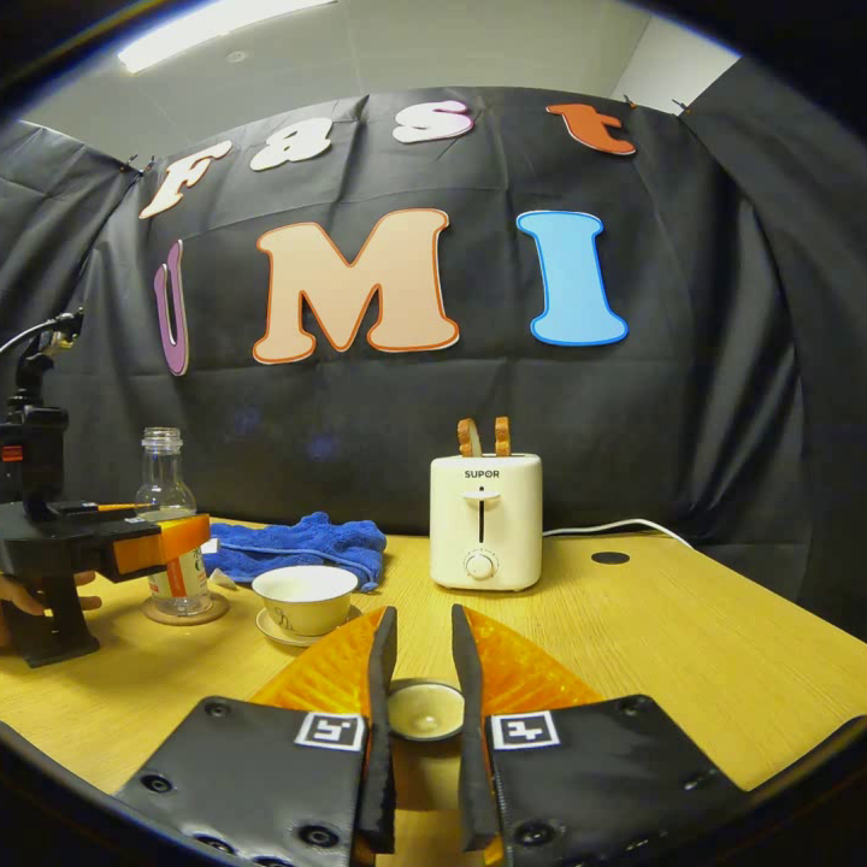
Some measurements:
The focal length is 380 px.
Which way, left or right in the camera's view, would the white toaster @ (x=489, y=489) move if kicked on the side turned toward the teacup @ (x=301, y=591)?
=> Right.
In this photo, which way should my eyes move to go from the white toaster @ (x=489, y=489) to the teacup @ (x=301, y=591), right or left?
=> Left.
